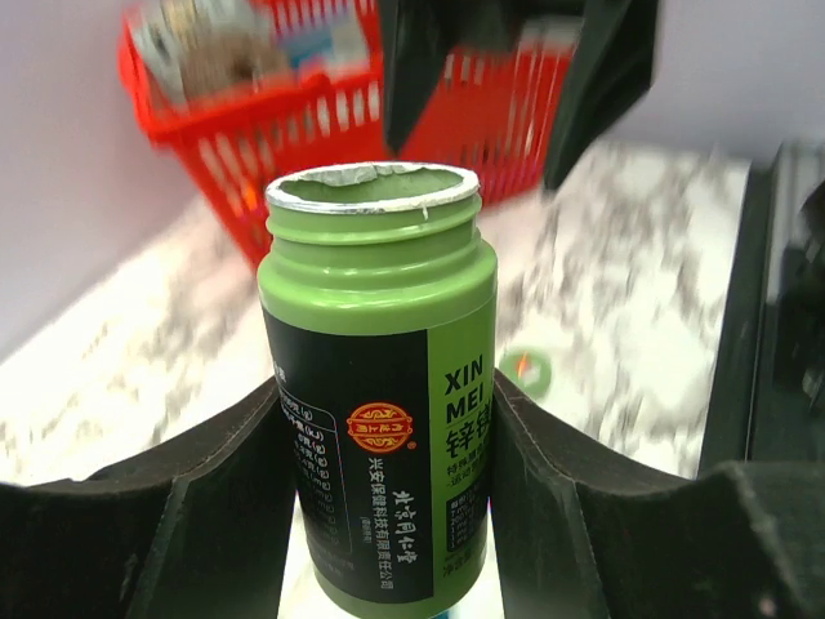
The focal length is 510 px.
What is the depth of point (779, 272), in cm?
53.9
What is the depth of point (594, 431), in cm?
44.4
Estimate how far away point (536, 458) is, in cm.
8.1
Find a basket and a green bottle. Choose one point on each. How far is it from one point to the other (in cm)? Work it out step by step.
Basket: at (491, 110), depth ≈ 53.9 cm
Green bottle: at (377, 276), depth ≈ 8.4 cm
Offset across the image ≈ 23.1 cm
Depth offset = 53.9 − 8.4 = 45.5 cm
Distance = √(offset across the image² + depth offset²) = √(23.1² + 45.5²) = 51.0 cm
